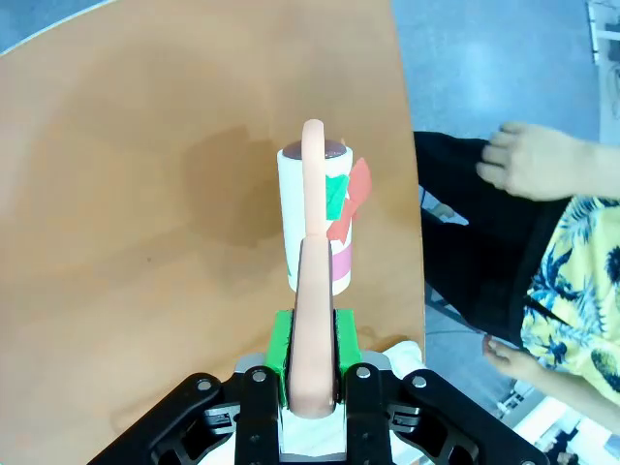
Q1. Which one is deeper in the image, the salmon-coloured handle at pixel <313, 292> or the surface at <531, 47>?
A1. The surface at <531, 47>

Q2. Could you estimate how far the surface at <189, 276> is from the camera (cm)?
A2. Around 27.2 cm

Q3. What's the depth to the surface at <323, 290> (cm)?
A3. Around 14.4 cm

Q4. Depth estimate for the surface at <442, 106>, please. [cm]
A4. Around 128.7 cm

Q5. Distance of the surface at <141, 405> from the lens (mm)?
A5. Around 296 mm

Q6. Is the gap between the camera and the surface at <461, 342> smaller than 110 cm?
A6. No

